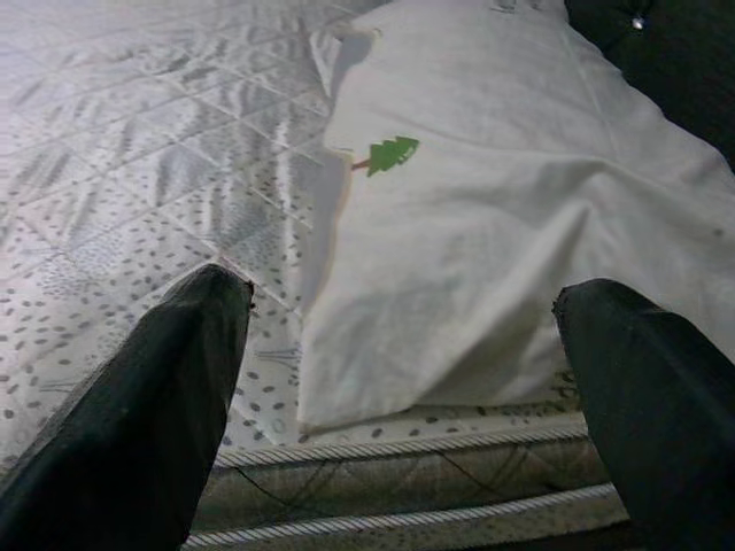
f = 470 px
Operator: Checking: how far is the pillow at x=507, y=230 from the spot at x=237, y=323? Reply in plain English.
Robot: I'd say 10 in.
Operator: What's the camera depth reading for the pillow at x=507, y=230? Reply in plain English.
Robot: It's 12 in away.
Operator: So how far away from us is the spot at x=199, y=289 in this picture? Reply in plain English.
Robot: I'd estimate 3 in.
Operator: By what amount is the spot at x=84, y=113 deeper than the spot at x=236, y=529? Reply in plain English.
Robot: Just about 11 in.
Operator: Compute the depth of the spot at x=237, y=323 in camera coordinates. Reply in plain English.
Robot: Roughly 4 in.
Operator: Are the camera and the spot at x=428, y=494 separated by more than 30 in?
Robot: no
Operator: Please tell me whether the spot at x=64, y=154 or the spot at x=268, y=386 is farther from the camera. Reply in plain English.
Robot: The spot at x=64, y=154 lies farther out.
